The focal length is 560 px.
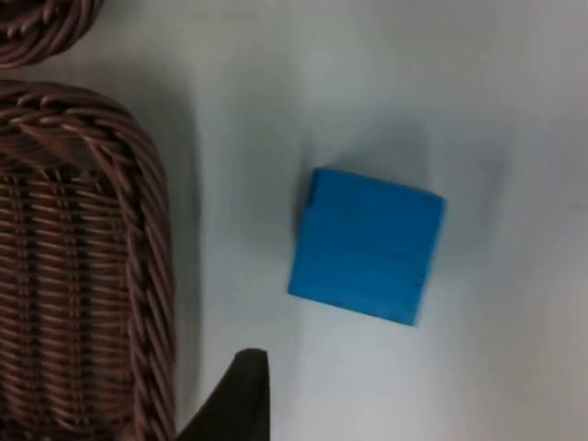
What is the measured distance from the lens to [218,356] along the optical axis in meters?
0.274

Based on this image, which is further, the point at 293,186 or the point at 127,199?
the point at 293,186

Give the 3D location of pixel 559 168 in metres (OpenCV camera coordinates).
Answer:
(0.115, -0.029, 0.244)

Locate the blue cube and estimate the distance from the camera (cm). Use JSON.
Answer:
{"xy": [367, 246], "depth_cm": 20.8}

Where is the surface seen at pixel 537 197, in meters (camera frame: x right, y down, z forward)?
(0.107, -0.017, 0.246)

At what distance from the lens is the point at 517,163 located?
246 mm

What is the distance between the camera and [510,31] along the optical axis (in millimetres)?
241

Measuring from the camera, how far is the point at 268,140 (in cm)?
25.9

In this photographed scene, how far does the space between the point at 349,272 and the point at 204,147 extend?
9.9 centimetres

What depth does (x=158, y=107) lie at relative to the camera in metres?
0.265

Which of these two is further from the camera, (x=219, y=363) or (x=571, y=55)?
(x=219, y=363)

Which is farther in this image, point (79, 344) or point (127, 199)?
point (79, 344)

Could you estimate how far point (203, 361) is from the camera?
27.5 cm

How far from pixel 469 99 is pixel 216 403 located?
0.653 feet

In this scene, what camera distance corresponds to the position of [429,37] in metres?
0.245

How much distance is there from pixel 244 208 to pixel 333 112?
0.060 metres

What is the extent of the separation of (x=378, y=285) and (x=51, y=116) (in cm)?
13.2

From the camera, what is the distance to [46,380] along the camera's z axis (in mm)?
272
